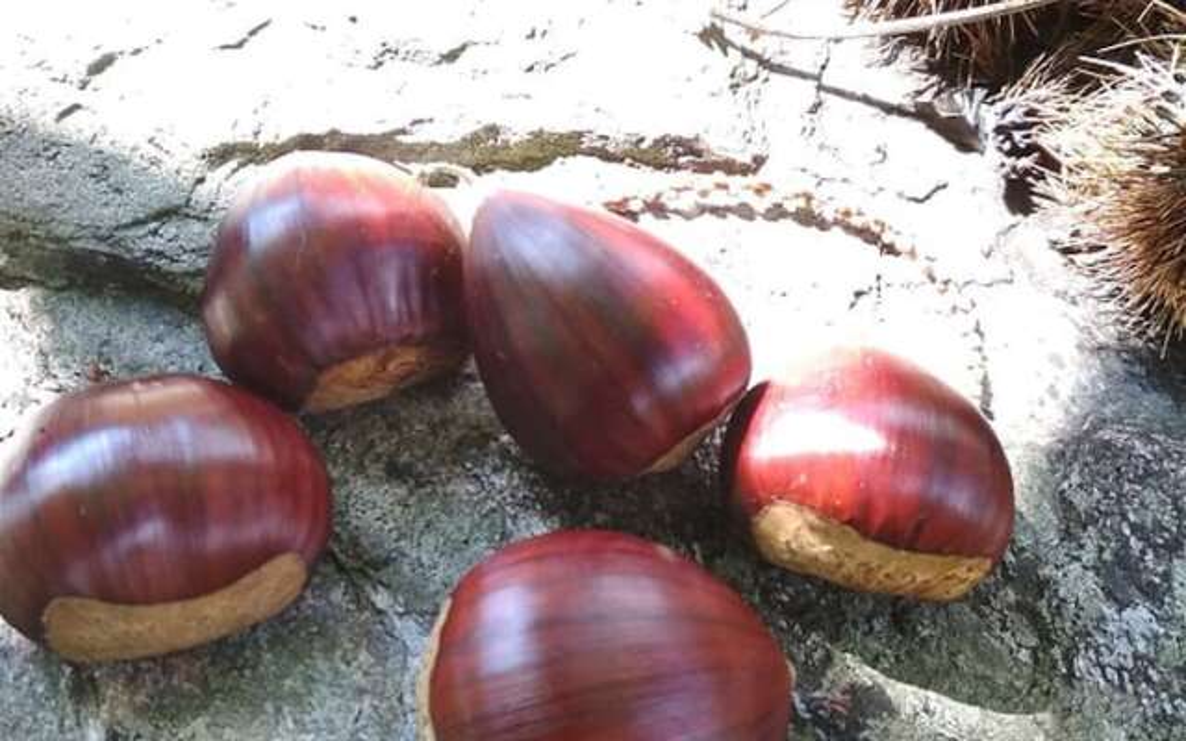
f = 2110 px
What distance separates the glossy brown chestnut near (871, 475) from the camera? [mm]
206 mm
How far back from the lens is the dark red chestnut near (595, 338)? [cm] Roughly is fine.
20 cm
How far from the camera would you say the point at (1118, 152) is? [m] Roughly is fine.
0.24 m
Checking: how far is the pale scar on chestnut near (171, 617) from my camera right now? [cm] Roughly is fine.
20 cm
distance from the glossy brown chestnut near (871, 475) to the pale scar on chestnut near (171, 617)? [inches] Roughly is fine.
3 in
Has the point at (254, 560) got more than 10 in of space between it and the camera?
no
